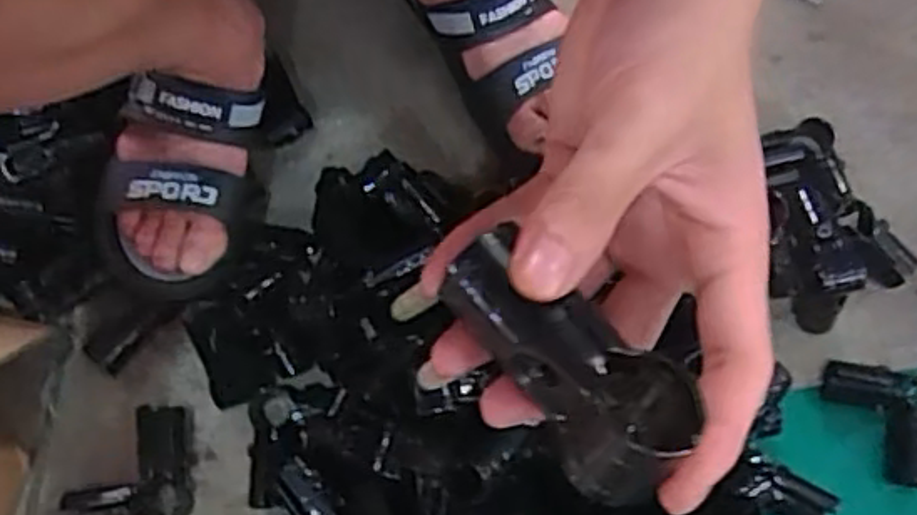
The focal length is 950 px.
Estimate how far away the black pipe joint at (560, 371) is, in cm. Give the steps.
Edge pixels: (451, 262), (685, 455)
Actual span: about 8.5 cm
Span in pixels = sqrt((685 - 451)^2 + (455 - 262)^2) = 303 px
Distance from the camera = focal length * actual span / span in pixels = 950 * 8.5 / 303 = 26.7 cm
